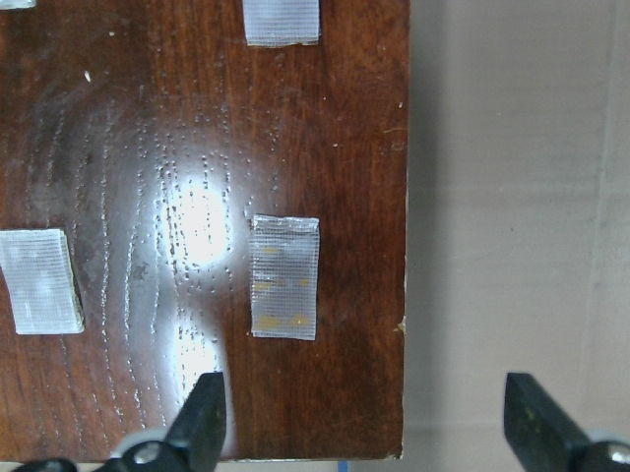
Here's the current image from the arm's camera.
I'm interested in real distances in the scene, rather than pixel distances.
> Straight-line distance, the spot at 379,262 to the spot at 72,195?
Approximately 0.147 metres.
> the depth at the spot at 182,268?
Approximately 0.220 metres.
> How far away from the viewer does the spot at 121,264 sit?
Approximately 0.219 metres.
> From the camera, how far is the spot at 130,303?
Approximately 0.224 metres.
